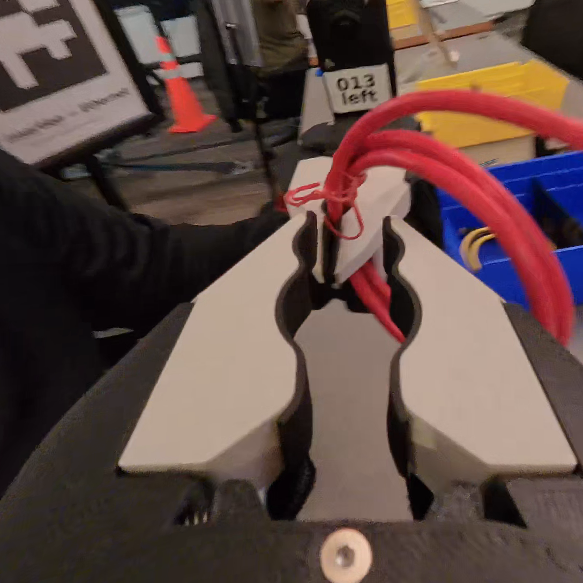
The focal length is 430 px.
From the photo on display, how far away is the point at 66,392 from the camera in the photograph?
38.1cm

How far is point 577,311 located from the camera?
1.569 ft

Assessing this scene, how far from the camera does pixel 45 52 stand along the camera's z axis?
60.4cm

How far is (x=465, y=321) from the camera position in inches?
3.36

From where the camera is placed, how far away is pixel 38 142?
2.103 feet

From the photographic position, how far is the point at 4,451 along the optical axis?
0.33 meters

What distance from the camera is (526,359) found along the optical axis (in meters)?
0.08

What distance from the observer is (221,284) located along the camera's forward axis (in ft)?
0.34

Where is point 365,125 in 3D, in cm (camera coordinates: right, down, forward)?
(2.5, -5.4, 13.2)

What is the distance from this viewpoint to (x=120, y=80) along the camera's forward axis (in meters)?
0.67
